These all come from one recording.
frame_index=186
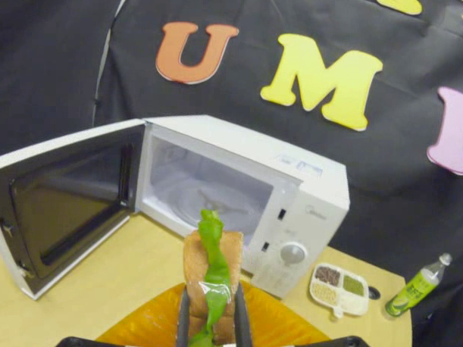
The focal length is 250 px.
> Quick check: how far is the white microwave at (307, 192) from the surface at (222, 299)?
~10.4 inches
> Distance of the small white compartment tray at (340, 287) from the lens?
Approximately 18.3 inches.
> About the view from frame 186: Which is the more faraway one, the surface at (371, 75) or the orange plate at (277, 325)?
The surface at (371, 75) is further.
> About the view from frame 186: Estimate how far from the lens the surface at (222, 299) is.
The surface at (222, 299) sits about 4.6 inches away.
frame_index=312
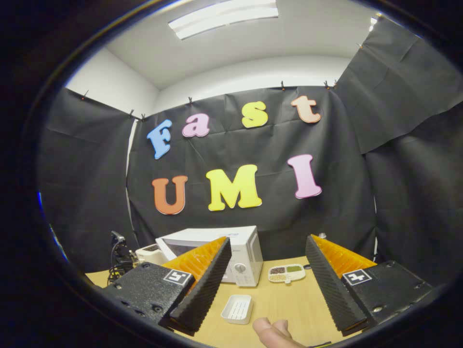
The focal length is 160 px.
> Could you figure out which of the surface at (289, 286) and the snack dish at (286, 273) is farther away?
The snack dish at (286, 273), it's more distant.
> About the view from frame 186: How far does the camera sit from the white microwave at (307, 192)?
Its depth is about 13.8 inches.
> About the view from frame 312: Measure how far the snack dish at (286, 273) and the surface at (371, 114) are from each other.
About 41.3 inches, straight-line.
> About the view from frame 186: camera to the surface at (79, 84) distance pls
I'd say 27.2 inches.
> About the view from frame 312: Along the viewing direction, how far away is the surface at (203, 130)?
43.5 inches.
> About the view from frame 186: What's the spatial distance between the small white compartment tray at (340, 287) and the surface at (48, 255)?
Straight line: 23.6 inches.
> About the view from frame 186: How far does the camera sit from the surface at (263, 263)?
Maybe 15.9 inches.
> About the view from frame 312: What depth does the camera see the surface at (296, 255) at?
Looks like 28.9 inches.
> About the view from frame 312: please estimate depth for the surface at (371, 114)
Looks like 20.7 inches.
